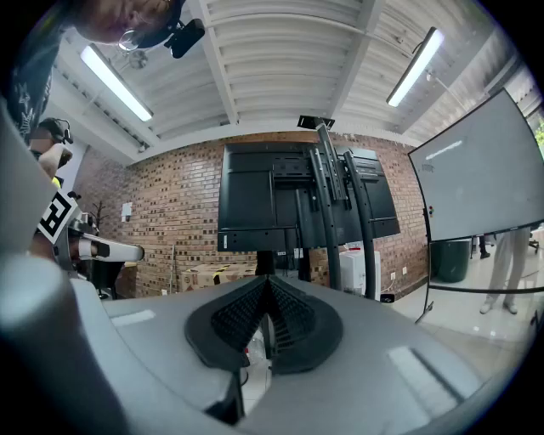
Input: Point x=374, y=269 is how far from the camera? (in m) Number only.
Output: 0.47
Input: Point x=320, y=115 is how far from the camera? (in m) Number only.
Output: 1.66
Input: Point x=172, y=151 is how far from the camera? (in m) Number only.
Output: 1.52
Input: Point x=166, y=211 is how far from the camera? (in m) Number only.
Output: 1.34
